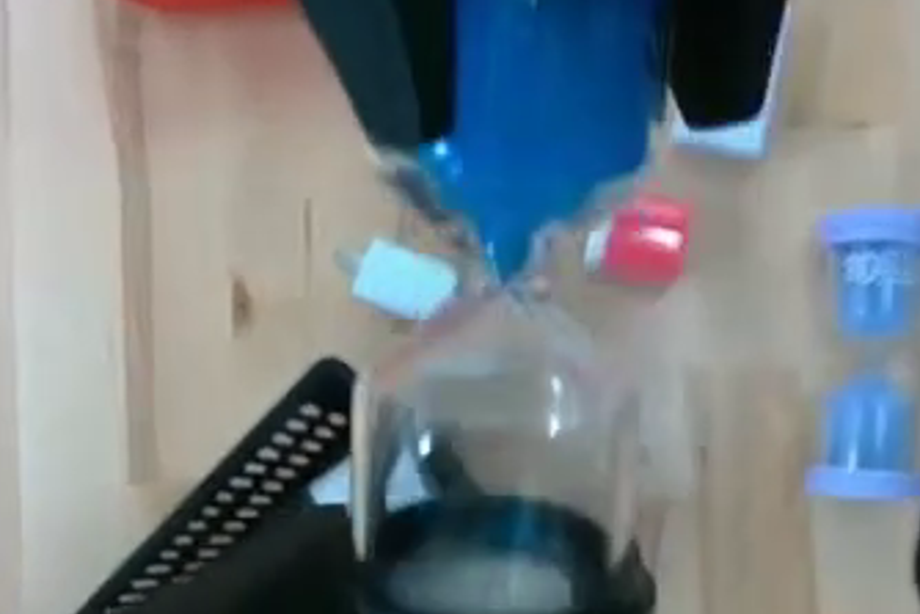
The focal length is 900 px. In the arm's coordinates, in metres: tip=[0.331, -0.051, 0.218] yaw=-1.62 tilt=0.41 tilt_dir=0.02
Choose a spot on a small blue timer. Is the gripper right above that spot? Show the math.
Small blue timer: pixel (885, 238)
Where the gripper would land: (607, 470)
Offset right in the picture: about 0.092 m
Offset up in the picture: about 0.078 m
Picture right, in the arm's axes = (cos(yaw), sin(yaw)) = (cos(-1.62), sin(-1.62)) = (-0.049, -0.999)
Picture up, in the arm's axes = (-sin(yaw), cos(yaw)) = (0.999, -0.049)
Move = offset right * picture right + offset up * picture up = 0.092 * (-0.049, -0.999) + 0.078 * (0.999, -0.049) = (0.073, -0.096) m
Target = tip + move = (0.331, -0.051) + (0.073, -0.096) = (0.404, -0.147) m
Distance to move = sqrt(0.073^2 + (-0.096)^2) = 0.121 m
Lined up (within 0.02 m)? 0.121 >= 0.02, so no
